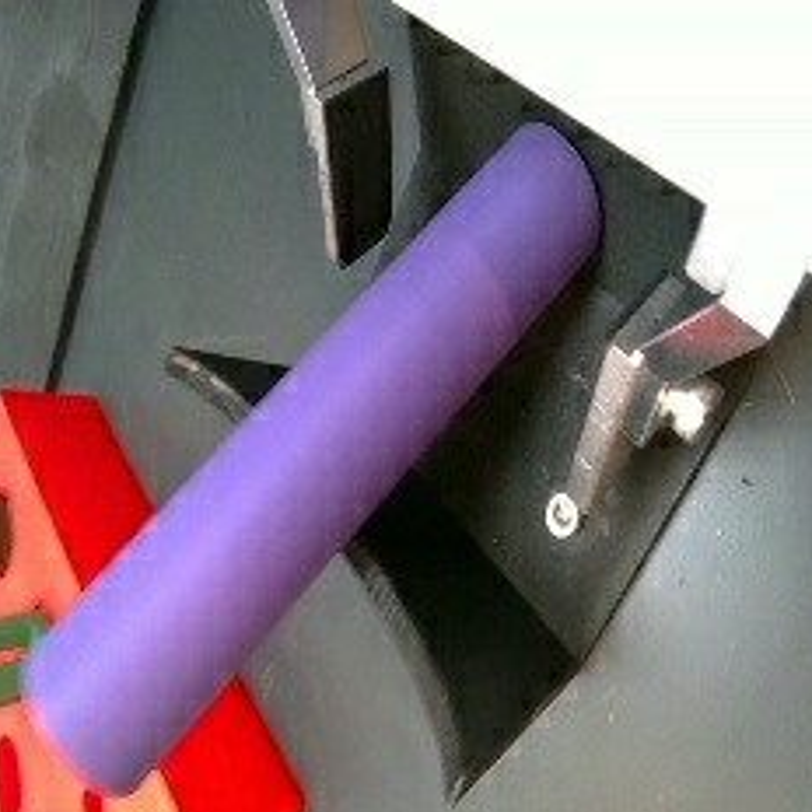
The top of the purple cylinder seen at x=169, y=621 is 0.118 metres above the table.
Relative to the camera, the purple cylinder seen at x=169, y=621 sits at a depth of 0.111 metres.
